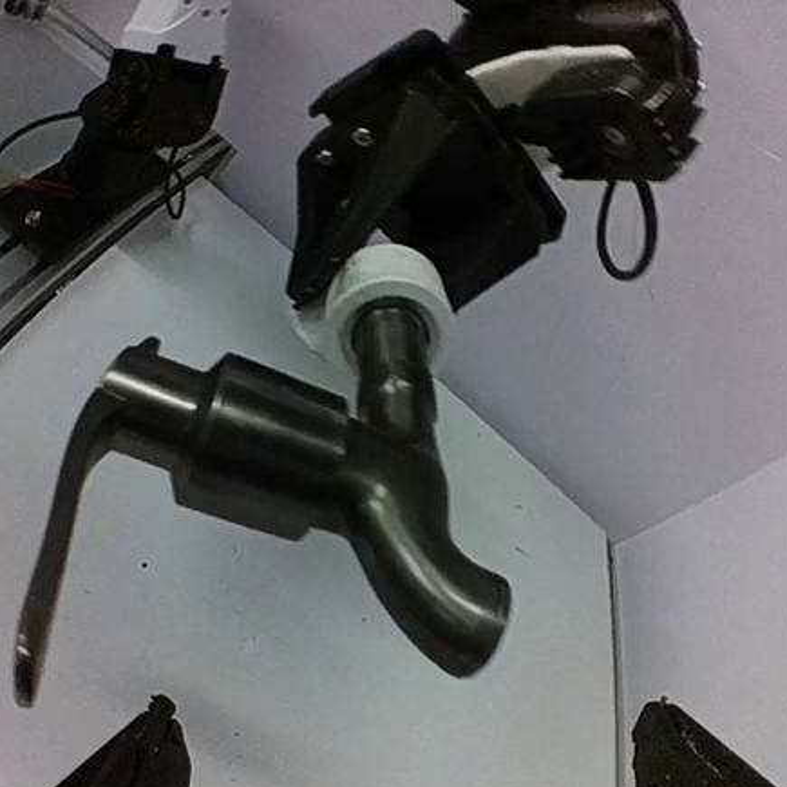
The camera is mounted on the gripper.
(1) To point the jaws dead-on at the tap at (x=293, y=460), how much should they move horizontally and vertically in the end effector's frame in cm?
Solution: left by 2.2 cm and up by 3.5 cm
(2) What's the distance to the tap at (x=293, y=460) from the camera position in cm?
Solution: 10.9 cm
